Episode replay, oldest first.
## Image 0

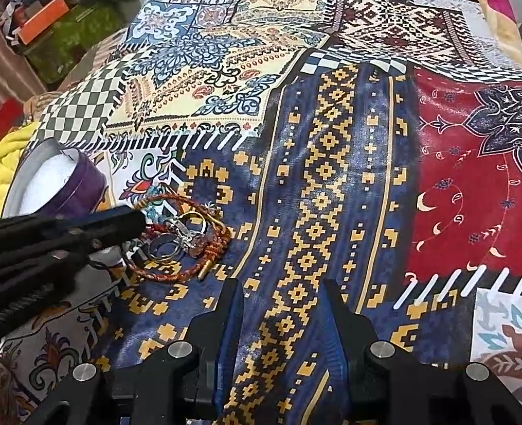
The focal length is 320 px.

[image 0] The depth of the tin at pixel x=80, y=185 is 8.2 inches.
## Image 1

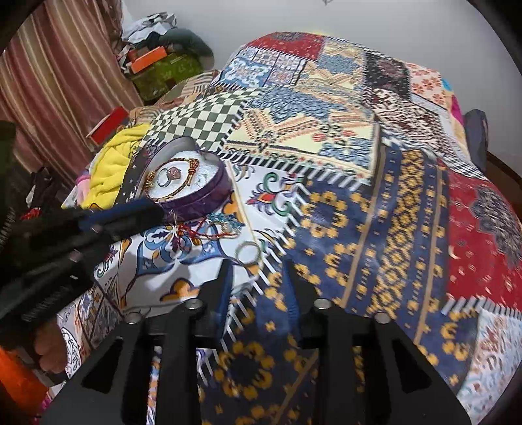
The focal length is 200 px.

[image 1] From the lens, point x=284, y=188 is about 7.5 inches away.
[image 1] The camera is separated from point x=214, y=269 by 6.3 inches.
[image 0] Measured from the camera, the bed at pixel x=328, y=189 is 6.9 inches away.
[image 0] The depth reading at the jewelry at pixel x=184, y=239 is 7.6 inches.
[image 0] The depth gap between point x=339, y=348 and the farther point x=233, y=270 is 3.5 inches.
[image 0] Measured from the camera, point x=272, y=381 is 4.8 inches away.
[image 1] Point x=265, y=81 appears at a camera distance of 17.7 inches.
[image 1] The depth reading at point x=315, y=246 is 6.4 inches.
